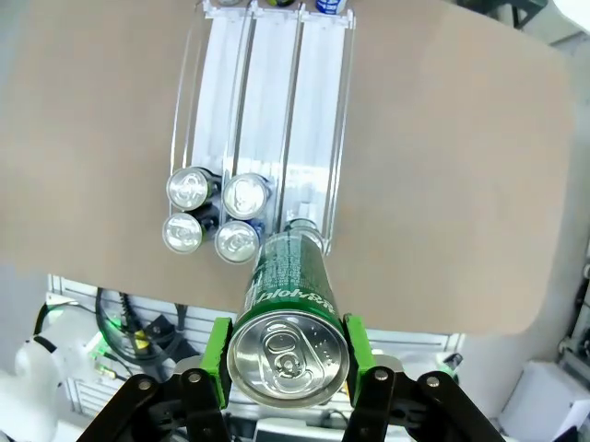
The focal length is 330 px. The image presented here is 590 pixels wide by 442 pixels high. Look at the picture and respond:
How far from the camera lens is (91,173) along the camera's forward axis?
50.8 cm

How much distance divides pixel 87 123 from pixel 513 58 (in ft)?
2.568

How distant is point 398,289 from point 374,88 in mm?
331

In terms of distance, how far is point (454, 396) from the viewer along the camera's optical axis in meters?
0.086

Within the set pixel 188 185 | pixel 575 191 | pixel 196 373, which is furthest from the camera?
pixel 575 191

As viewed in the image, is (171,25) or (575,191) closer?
(171,25)

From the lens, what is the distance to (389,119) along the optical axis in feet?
1.619

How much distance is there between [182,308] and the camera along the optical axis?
684mm

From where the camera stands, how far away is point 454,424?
77mm

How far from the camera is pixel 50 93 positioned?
48.0 cm

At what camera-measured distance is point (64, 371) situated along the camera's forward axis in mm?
541

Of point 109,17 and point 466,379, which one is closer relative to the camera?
point 109,17

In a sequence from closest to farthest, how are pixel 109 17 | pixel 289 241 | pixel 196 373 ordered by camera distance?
pixel 196 373 → pixel 289 241 → pixel 109 17

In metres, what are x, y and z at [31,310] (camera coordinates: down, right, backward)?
(0.449, -1.454, -1.399)

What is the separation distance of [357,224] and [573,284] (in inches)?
74.00

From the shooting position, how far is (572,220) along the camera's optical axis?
56.43 inches

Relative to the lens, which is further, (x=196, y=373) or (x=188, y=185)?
(x=188, y=185)

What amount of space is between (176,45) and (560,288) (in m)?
2.116

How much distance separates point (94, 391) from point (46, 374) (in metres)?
0.337

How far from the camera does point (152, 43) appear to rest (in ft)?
1.539

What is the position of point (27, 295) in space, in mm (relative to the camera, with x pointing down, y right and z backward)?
(357, -1460, -1380)

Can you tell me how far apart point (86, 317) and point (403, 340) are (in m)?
0.751

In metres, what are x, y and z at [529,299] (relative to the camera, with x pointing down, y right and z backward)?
(0.141, 0.470, -0.548)
